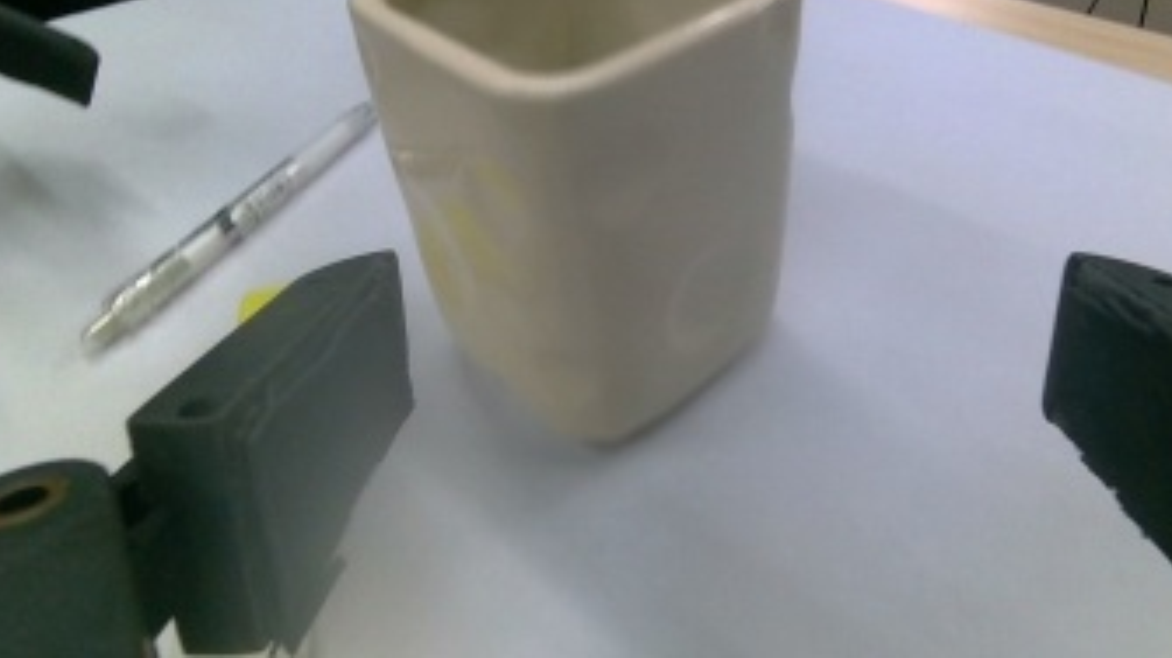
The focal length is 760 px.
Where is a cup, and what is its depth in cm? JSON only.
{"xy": [648, 211], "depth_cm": 15.2}
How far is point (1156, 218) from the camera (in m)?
0.260
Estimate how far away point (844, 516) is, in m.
0.180
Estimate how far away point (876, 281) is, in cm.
24.1
